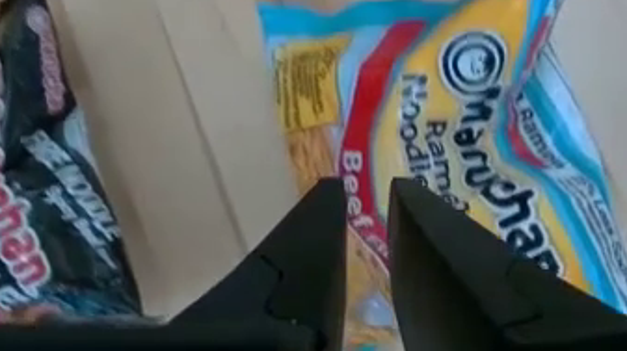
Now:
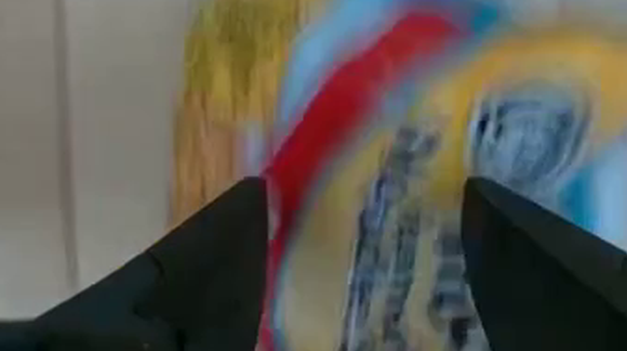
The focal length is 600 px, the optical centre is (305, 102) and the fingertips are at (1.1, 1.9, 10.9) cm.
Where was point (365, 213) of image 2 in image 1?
[403, 127]
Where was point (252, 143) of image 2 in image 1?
[333, 130]
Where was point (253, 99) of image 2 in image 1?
[325, 106]
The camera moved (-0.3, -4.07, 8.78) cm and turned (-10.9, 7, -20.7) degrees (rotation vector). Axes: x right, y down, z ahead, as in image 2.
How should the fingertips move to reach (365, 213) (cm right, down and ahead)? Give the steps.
Same point in image 1: (403, 127)
Lens distortion: small
With the camera's turn undone = (403, 127) rotated by (10.9, -7, 20.7) degrees = (336, 35)
Shift in y = 35 - 213 = -178 px
Pixels from centre = 35 - 102 = -67 px
Depth = (focal length * move down - pixels from centre * move ahead) / shift = (600 * (-4.07) - (-67) * 8.78) / (-178) = (-2442 - (-588.26)) / (-178) = -1853.74 / (-178) = 10.4 cm
Right of the camera = (x - centre x) * depth / focal length = (365 - 305) * 10.4 / 600 = 1.0 cm
Down from the camera = (y - centre y) * depth / focal length = (213 - 102) * 10.4 / 600 = 1.9 cm
Offset = (right, down, depth) - fingertips = (1.0, 1.9, 10.4) - (1.1, 1.9, 10.9) = (-0.1, 0.0, -0.5) cm
Between the fingers? yes
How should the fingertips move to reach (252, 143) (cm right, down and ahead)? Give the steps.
Same point in image 1: (333, 130)
Lens distortion: small
With the camera's turn undone = (333, 130) rotated by (10.9, -7, 20.7) degrees = (270, 12)
Shift in y = 12 - 143 = -131 px
Pixels from centre = 12 - 102 = -90 px
Depth = (focal length * move down - pixels from centre * move ahead) / shift = (600 * (-4.07) - (-90) * 8.78) / (-131) = (-2442 - (-790.2)) / (-131) = -1651.8 / (-131) = 12.6 cm
Right of the camera = (x - centre x) * depth / focal length = (252 - 305) * 12.6 / 600 = -1.1 cm
Down from the camera = (y - centre y) * depth / focal length = (143 - 102) * 12.6 / 600 = 0.9 cm
Offset = (right, down, depth) - fingertips = (-1.1, 0.9, 12.6) - (1.1, 1.9, 10.9) = (-2.2, -1.0, 1.7) cm
Between the fingers? no
